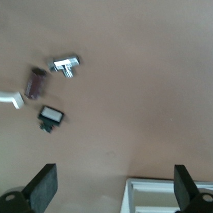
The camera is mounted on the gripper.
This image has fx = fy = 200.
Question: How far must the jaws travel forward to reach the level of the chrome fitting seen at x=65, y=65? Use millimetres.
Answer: About 224mm, forward only.

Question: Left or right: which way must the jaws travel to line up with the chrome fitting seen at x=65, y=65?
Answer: For the chrome fitting seen at x=65, y=65, it's left.

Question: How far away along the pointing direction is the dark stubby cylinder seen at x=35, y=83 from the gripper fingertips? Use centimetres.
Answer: Approx. 23.1cm.

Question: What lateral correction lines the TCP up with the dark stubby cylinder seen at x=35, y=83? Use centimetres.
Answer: 17.1cm to the left, roughly.

